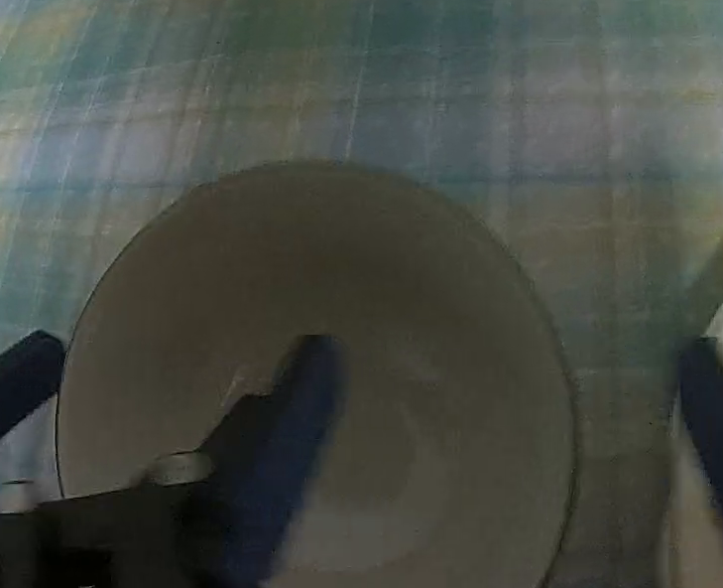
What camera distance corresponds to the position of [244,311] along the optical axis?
0.161 m

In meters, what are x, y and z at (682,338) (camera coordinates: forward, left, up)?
(0.175, -0.100, -0.017)

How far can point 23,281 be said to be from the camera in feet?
0.855

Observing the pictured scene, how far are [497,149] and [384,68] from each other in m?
0.061

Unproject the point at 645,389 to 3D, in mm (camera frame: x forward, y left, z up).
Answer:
(174, -86, -32)

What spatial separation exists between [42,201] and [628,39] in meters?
0.277

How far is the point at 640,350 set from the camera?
178 millimetres

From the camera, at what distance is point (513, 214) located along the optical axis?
0.203 m

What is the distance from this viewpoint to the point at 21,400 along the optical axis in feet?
0.499

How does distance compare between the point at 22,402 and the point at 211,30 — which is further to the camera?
the point at 211,30

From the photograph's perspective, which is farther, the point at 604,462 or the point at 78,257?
the point at 78,257

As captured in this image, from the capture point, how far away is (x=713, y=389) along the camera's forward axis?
0.090m

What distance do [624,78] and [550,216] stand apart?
6.4 centimetres

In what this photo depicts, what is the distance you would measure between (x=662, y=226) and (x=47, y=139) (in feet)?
0.950

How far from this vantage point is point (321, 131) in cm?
23.4

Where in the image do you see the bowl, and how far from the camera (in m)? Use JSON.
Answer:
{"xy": [332, 264], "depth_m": 0.154}

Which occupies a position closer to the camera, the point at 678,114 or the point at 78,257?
the point at 678,114

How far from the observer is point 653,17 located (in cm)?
20.8
